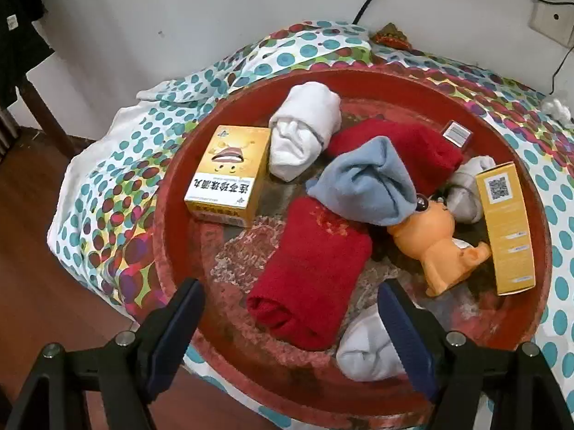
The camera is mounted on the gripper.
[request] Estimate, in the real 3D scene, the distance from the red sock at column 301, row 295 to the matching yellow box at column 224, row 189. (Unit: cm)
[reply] Best guess: 10.1 centimetres.
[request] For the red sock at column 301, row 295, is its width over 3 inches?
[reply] nope
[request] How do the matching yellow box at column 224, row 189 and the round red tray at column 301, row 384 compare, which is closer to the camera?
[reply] It looks like the round red tray is nearer.
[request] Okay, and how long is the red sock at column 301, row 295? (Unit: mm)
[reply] close to 83 millimetres
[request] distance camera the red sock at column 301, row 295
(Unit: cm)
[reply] Maybe 13.9 centimetres.
